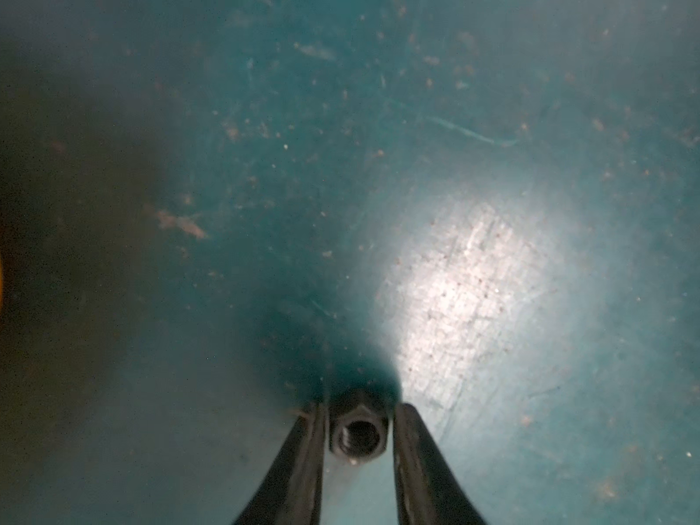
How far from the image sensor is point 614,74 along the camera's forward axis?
77 mm

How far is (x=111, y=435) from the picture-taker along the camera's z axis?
0.09 metres

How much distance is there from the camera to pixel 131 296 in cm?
8.3

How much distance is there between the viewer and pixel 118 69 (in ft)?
0.23

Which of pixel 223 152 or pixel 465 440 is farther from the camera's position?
pixel 465 440

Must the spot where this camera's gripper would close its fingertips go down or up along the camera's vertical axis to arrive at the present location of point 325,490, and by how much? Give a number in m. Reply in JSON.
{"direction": "down", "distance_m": 0.024}

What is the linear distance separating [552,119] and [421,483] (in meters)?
0.09

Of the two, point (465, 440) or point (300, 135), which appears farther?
point (465, 440)

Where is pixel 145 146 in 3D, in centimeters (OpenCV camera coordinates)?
(-5.1, -2.7, 7.5)

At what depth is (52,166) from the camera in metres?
0.07

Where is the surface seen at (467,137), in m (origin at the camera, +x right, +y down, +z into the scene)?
(0.032, -0.032, 0.079)

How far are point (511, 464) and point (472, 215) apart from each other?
0.09m

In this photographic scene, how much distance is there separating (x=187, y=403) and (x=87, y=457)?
0.04 m

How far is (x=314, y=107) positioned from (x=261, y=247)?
37mm

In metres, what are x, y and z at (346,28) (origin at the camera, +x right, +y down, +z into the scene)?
(-0.001, -0.054, 0.071)

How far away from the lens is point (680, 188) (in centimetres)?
8.6

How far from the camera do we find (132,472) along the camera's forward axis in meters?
0.10

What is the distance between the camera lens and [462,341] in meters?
0.09

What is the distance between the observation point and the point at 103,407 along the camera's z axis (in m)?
0.09

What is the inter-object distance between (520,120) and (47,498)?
176 millimetres

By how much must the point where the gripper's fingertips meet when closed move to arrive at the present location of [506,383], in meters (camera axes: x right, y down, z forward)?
(0.049, -0.010, 0.001)

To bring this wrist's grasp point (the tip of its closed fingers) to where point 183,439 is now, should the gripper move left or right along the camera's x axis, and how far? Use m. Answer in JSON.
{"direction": "left", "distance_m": 0.055}

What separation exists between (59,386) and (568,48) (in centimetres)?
16.7

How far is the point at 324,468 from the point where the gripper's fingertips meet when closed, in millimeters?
21
